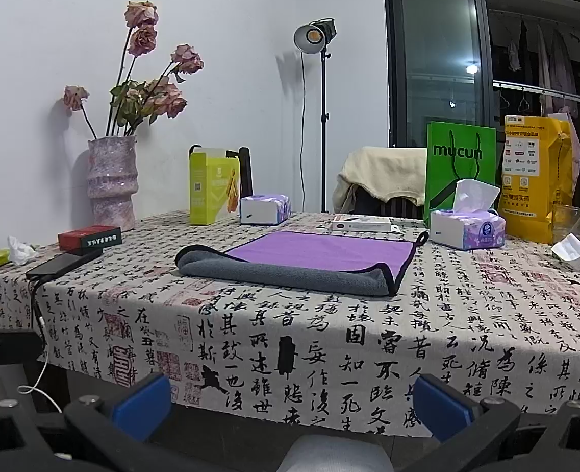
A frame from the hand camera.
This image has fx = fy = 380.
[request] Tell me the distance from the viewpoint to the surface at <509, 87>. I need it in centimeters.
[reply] 260.3
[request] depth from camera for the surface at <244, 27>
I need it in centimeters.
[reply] 164.1
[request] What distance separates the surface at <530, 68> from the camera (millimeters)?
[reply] 2764
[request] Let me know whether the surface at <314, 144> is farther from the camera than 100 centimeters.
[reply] yes
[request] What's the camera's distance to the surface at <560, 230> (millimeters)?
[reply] 615
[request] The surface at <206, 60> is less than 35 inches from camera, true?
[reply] no
